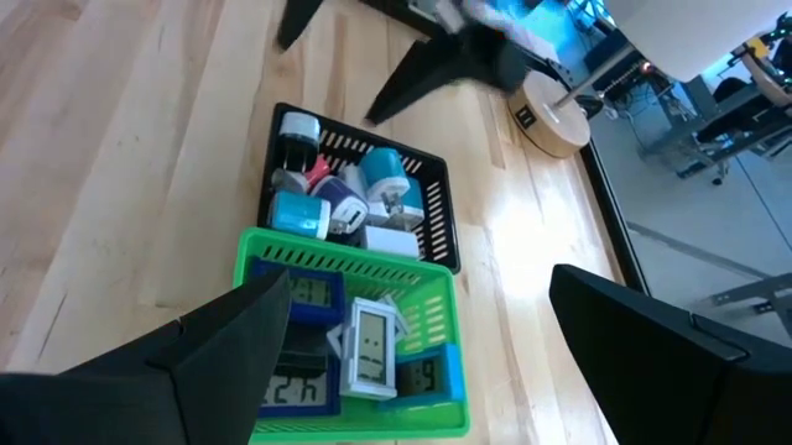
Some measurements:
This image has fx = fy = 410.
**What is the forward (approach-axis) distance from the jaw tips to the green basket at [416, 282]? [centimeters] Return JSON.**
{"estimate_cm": 17.1}

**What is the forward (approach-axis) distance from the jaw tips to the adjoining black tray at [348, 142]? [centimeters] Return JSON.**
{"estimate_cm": 24.0}

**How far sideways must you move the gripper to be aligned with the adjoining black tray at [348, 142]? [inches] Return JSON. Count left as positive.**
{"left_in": 1.9}

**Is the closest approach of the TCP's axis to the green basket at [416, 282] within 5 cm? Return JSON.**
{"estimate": false}

